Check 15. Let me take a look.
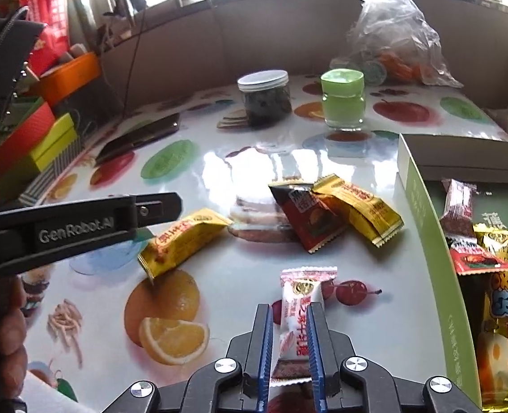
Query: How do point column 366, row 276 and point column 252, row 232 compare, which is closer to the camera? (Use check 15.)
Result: point column 366, row 276
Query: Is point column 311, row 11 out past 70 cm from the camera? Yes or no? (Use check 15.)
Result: no
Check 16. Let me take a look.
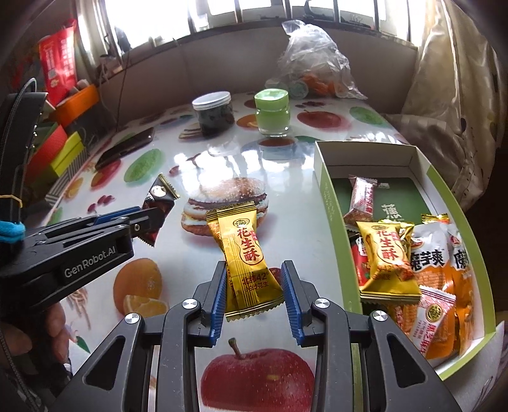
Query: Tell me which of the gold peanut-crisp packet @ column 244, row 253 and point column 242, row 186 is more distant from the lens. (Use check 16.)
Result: point column 242, row 186
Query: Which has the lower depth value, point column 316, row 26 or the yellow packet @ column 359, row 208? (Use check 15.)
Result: the yellow packet @ column 359, row 208
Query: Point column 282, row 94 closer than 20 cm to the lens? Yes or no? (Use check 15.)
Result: no
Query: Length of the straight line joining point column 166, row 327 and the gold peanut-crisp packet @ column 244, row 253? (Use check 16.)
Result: 6.5 cm
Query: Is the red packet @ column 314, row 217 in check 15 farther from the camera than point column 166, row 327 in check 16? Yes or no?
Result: yes
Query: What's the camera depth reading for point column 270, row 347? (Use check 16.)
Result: 11.5 cm
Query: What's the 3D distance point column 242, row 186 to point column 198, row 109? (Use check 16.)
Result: 18.5 cm
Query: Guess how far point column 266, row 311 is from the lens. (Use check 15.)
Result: 10.9 cm
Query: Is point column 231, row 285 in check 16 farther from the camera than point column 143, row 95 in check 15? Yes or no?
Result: no
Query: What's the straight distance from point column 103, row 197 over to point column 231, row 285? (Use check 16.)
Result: 29.6 cm
